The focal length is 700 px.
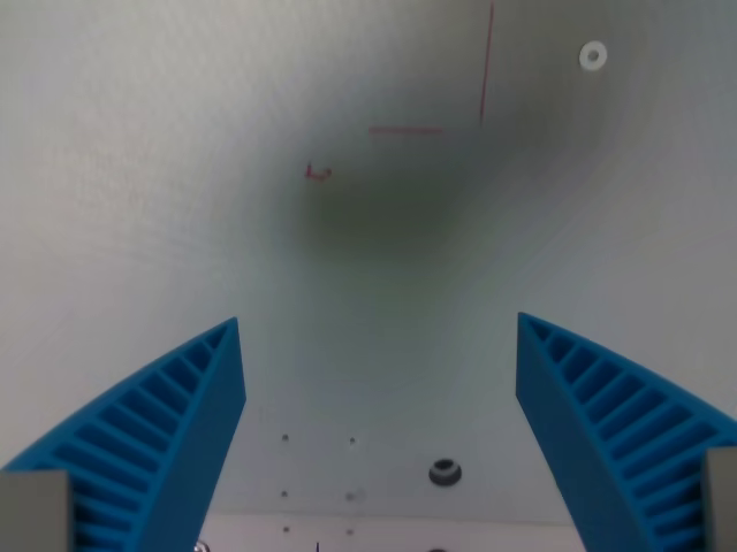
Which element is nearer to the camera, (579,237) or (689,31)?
(689,31)

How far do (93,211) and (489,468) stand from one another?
24.0 cm

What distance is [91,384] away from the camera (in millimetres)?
358

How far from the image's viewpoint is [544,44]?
0.299m

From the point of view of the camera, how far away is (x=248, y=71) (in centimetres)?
30.2

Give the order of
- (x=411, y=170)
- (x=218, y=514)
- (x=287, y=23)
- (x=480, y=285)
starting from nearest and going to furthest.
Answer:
(x=287, y=23) → (x=411, y=170) → (x=480, y=285) → (x=218, y=514)

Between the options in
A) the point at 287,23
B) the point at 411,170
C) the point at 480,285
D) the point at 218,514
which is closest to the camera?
the point at 287,23

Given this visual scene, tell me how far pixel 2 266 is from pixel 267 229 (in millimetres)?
127

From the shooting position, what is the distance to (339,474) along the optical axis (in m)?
0.379

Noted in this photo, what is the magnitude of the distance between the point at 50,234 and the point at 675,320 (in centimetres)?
30.4

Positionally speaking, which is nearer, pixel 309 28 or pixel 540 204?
pixel 309 28

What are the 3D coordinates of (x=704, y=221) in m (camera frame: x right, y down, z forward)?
(0.156, -0.033, 0.330)

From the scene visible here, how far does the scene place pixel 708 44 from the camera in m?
0.300

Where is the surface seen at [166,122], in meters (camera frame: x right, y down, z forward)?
(-0.090, -0.075, 0.309)

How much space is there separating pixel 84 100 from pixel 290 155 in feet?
0.299

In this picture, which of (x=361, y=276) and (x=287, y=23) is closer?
(x=287, y=23)

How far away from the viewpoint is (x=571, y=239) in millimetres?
333

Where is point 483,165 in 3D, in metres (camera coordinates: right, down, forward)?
(0.051, -0.058, 0.319)

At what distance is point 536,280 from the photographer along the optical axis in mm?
340

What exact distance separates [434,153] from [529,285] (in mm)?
81

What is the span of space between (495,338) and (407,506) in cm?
11.1

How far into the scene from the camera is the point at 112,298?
34.1cm

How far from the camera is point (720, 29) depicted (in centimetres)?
29.7
